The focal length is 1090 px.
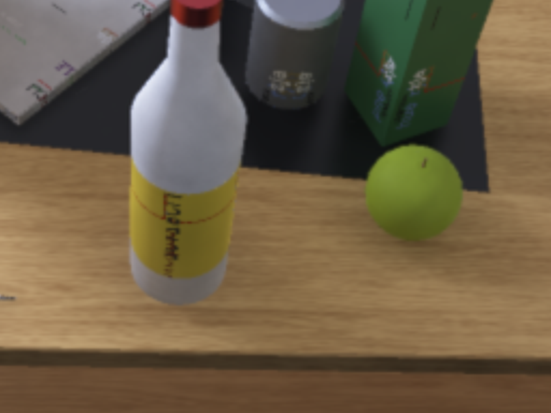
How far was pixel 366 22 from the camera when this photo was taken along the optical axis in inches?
35.79

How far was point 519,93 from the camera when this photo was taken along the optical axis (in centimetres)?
101.3

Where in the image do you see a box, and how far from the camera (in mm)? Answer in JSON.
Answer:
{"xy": [420, 22], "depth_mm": 832}

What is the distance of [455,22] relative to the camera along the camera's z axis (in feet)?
2.802

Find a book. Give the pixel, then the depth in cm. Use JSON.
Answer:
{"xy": [41, 26], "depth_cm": 98.1}

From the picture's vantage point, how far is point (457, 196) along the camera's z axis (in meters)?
0.869

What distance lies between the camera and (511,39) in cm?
105.1

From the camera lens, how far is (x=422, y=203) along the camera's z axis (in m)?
0.853
